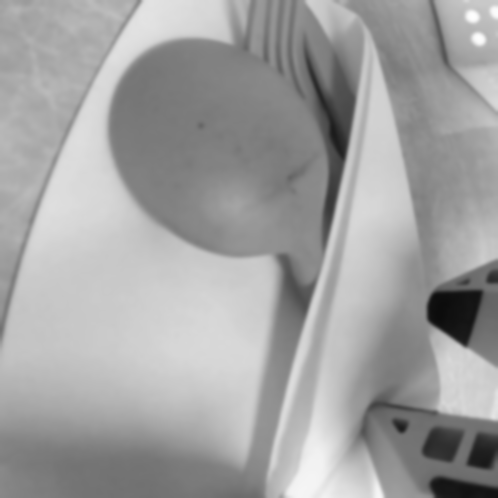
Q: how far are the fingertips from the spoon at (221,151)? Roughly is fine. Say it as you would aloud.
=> eight centimetres
